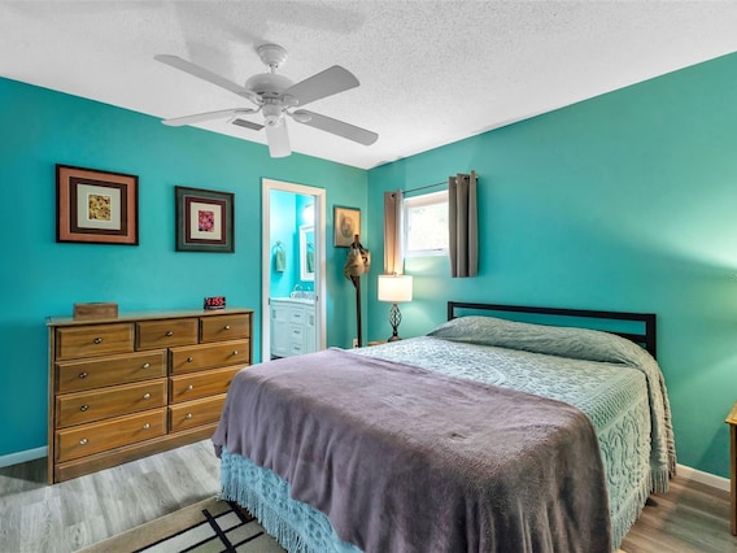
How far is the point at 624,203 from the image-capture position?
2698 millimetres

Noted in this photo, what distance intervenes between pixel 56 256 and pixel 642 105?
14.1ft

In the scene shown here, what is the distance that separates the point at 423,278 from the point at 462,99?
1.87 metres

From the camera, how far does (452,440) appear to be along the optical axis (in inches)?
48.7

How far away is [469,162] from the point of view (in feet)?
12.1

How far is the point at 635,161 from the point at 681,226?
1.79ft

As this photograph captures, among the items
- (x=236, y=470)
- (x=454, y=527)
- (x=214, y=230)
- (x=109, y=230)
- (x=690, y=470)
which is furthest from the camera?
(x=214, y=230)

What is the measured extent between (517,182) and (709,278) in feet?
4.94

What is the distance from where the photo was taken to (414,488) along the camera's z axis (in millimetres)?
1143

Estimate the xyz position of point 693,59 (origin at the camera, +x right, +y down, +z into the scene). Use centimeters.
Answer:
(200, -134, 234)

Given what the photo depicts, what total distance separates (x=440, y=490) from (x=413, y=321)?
3.16m

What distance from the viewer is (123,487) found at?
2.24m

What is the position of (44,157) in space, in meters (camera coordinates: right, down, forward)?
(-2.31, -0.85, 2.61)

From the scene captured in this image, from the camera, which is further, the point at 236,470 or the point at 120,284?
the point at 120,284

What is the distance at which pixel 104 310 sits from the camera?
260 cm

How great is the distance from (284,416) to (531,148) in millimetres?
2902

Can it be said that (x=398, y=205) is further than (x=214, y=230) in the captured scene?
Yes

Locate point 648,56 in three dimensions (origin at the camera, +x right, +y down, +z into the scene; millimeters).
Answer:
(1694, -1334, 2299)

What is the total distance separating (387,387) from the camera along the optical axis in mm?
1791

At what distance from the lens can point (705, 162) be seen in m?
2.38

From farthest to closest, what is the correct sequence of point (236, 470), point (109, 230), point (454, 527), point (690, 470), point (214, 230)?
point (214, 230), point (109, 230), point (690, 470), point (236, 470), point (454, 527)

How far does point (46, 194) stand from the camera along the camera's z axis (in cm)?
262

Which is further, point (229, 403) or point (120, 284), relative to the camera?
point (120, 284)
